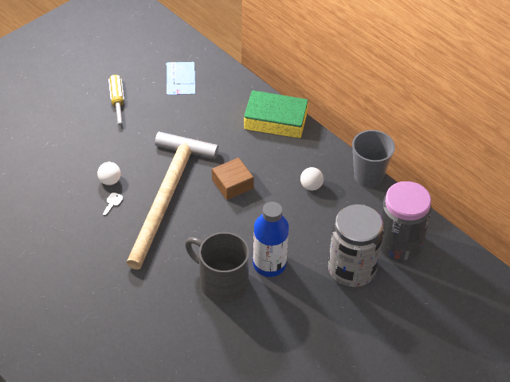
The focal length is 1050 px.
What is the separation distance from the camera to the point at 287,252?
174.1 centimetres

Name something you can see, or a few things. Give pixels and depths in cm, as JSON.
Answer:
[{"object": "bottle", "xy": [270, 241], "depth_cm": 163.6}, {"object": "mug", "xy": [221, 258], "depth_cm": 170.9}]

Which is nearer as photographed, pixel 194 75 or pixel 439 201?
pixel 194 75

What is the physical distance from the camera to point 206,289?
5.464 ft

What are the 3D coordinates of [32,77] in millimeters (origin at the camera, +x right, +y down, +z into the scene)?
(-421, -214, 1991)

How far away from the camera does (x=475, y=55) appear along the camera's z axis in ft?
6.76

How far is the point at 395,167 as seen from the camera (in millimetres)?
2468

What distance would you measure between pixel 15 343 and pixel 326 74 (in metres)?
1.13

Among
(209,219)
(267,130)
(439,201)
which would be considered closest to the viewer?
(209,219)

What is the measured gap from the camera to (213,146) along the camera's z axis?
1.85 meters

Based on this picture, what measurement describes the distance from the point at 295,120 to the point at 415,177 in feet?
2.06

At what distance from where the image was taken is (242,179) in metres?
1.80

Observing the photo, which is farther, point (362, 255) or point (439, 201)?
point (439, 201)

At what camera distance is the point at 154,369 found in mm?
1596

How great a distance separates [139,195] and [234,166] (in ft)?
0.56

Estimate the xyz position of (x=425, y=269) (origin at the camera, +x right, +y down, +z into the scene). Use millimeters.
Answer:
(278, 128, 1725)

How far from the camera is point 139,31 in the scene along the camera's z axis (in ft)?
6.82

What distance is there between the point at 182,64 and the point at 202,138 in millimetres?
198
